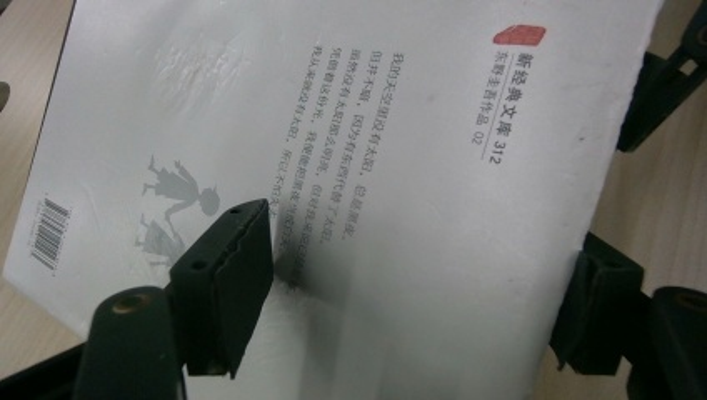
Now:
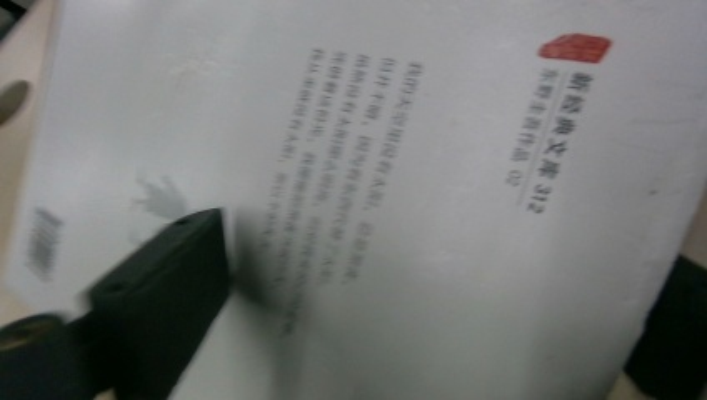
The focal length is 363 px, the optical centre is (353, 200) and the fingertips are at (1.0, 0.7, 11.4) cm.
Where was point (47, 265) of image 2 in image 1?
[54, 254]
